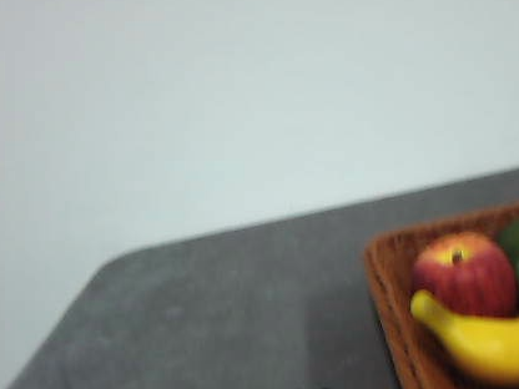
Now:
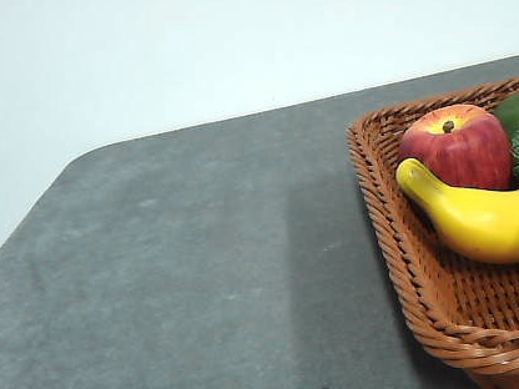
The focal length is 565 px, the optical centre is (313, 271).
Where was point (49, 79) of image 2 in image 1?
[85, 192]
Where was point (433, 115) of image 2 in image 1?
[442, 243]
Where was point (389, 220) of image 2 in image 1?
[405, 345]
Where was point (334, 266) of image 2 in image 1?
[353, 381]
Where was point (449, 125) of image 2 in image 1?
[458, 255]
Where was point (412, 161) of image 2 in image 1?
[424, 292]
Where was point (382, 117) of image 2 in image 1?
[395, 238]
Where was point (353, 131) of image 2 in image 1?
[368, 252]
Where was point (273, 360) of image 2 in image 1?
out of view
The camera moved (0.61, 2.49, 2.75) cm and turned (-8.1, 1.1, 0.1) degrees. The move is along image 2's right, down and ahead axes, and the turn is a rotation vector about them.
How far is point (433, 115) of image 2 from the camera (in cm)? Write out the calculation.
Same point in image 1: (442, 243)
Lens distortion: small
Corrected for the turn = (442, 243) rotated by (8.1, -1.1, -0.1) degrees = (433, 162)
Shift in y = 162 − 115 = 47 px
Pixels from centre = 162 − 271 = -109 px
Depth = (focal length × move down − pixels from centre × move ahead) / shift = (565 × 2.49 − (-109) × 2.75) / 47 = (1406.85 − (-299.75)) / 47 = 1706.6 / 47 = 36.3 cm
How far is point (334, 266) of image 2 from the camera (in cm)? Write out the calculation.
Same point in image 1: (353, 381)
Lens distortion: small
Corrected for the turn = (353, 381) rotated by (8.1, -1.1, -0.1) degrees = (342, 300)
Shift in y = 300 − 266 = 34 px
Pixels from centre = 300 − 271 = 29 px
Depth = (focal length × move down − pixels from centre × move ahead) / shift = (565 × 2.49 − 29 × 2.75) / 34 = (1406.85 − 79.75) / 34 = 1327.1 / 34 = 39.0 cm
